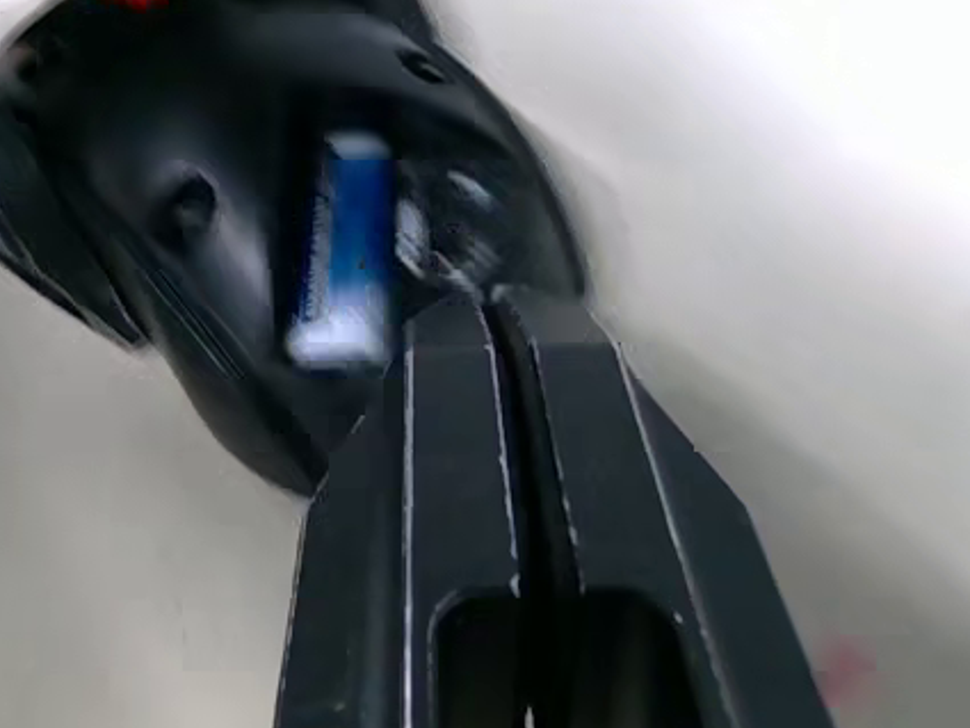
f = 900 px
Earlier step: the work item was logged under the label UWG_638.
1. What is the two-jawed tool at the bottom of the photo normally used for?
It is used to grasp and hold objects.
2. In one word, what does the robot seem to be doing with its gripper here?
Manipulating
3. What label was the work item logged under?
UWG_638
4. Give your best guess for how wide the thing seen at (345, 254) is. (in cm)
around 1.0 centimeters
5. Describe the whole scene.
A dark two-fingered gripper reaches in from the bottom, with its fingers nearly closed. Near its tips is a shiny black curved object with a recess holding a blue and white piece. The background is a pale, plain surface, and parts of the picture are blurry.
